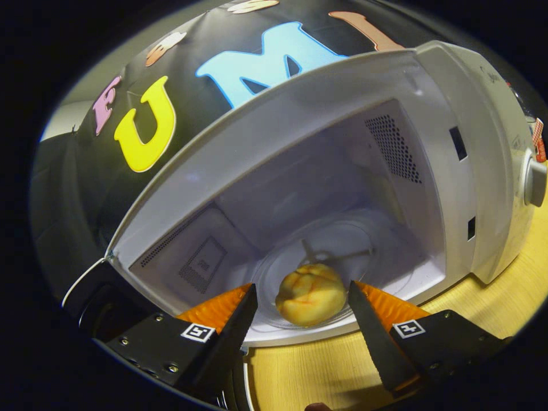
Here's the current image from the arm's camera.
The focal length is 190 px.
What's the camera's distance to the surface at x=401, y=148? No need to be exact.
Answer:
About 10 cm.
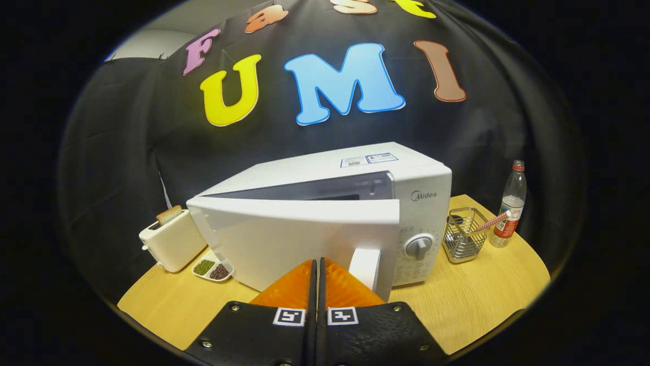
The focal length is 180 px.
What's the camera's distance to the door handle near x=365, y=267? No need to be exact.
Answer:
About 11 cm.
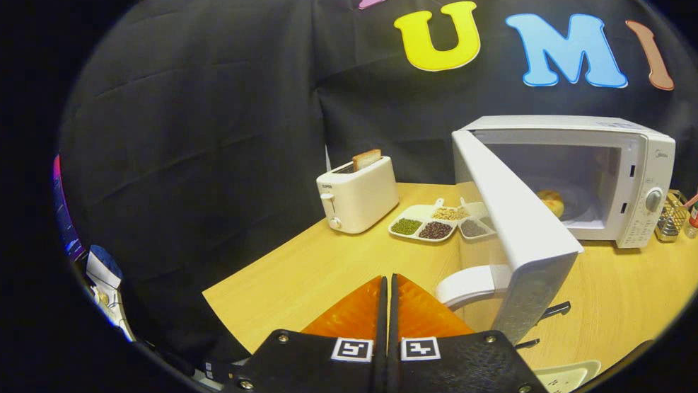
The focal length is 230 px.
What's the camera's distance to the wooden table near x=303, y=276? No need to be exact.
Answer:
About 45 cm.
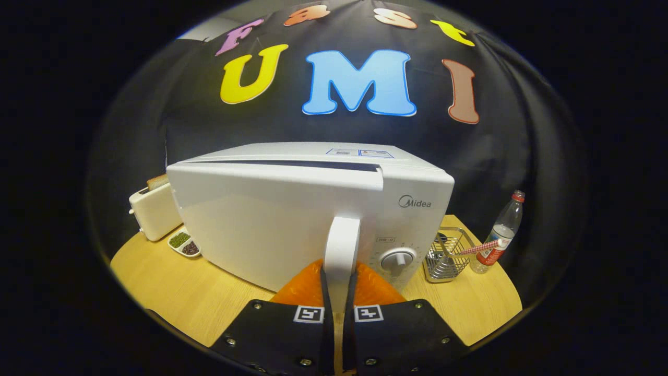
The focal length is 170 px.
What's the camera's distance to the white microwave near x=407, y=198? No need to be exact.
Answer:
About 14 cm.
